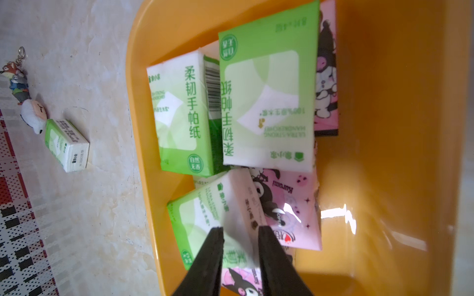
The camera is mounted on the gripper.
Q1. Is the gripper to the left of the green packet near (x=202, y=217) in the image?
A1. No

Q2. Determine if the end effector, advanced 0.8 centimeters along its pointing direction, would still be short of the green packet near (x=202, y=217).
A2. Yes

